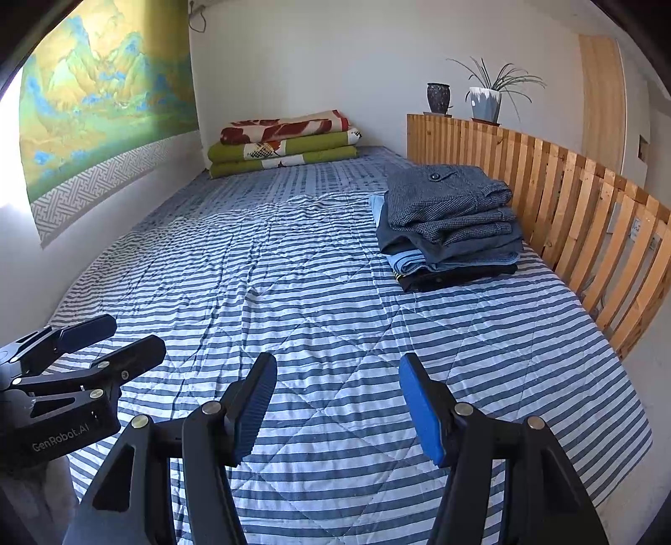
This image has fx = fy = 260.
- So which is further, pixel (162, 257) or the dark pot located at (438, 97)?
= dark pot located at (438, 97)
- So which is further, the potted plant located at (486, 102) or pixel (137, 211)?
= pixel (137, 211)
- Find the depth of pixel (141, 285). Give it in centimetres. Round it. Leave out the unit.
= 49
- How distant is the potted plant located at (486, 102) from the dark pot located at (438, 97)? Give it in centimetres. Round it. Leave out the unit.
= 52
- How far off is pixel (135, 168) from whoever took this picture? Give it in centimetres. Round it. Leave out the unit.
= 88
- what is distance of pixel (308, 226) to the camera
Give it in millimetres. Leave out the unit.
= 602
